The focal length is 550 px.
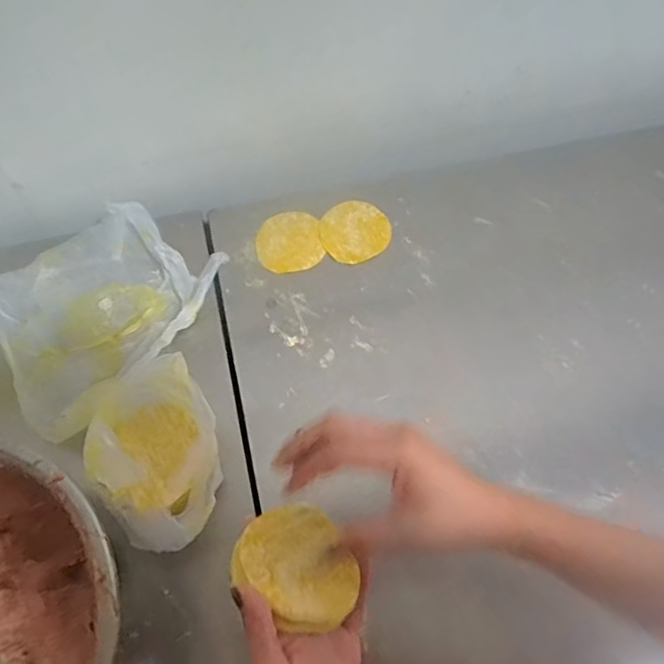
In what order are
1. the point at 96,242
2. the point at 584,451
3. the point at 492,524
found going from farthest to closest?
the point at 96,242, the point at 584,451, the point at 492,524

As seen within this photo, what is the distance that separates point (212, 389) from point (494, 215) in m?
0.379

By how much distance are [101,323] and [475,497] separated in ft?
1.407

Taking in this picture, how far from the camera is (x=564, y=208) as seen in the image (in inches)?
24.67

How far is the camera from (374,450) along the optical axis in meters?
0.326

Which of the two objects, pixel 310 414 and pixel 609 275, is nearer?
pixel 310 414

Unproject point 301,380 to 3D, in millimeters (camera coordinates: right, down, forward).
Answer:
(-30, 48, 552)

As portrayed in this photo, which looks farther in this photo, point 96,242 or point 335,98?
point 335,98

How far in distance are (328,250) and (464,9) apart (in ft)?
0.975

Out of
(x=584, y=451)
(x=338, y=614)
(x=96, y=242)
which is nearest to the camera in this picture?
(x=338, y=614)

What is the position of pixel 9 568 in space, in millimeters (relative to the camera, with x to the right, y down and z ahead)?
(-236, 173, 406)

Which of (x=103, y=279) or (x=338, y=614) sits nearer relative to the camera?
(x=338, y=614)

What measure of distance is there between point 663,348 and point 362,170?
406mm

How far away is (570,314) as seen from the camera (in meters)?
0.584

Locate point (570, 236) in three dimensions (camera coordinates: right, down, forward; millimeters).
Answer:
(264, -106, 614)

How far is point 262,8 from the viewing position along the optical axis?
0.653 meters

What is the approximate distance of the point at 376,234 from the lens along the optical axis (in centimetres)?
62.9

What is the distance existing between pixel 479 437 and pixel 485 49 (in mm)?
422

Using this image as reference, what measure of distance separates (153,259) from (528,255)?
1.343ft

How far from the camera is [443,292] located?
600mm

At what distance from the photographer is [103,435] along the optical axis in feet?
1.451

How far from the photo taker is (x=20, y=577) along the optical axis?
0.404m

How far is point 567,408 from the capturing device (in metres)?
0.543
